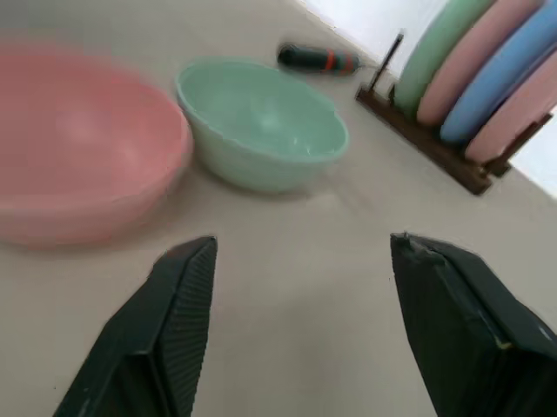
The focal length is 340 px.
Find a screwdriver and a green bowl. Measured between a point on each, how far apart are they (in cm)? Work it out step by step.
Screwdriver: at (297, 56), depth ≈ 44.2 cm
Green bowl: at (267, 132), depth ≈ 31.7 cm
Difference in the image plane ≈ 13.1 cm
Depth difference = 44.2 − 31.7 = 12.5 cm
Distance = √(difference in the image plane² + depth difference²) = √(13.1² + 12.5²) = 18.1 cm
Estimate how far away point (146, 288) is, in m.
0.068
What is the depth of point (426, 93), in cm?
40.1
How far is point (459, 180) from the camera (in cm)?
42.5
